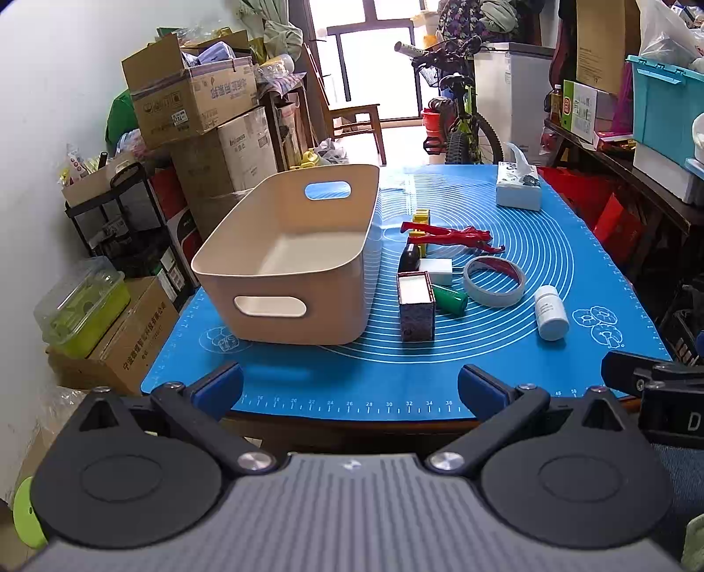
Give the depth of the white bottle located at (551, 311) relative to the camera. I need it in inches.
I'd say 12.4 inches.

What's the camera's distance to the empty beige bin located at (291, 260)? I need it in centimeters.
Close to 51.9 centimeters.

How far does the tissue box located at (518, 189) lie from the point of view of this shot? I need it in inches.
Close to 21.4 inches.

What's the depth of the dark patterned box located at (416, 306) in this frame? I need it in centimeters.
I'd say 33.2 centimeters.

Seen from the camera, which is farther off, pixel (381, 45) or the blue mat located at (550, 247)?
Pixel (381, 45), it's more distant.

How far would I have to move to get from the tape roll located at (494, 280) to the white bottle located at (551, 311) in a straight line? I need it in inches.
I'd say 4.5 inches.

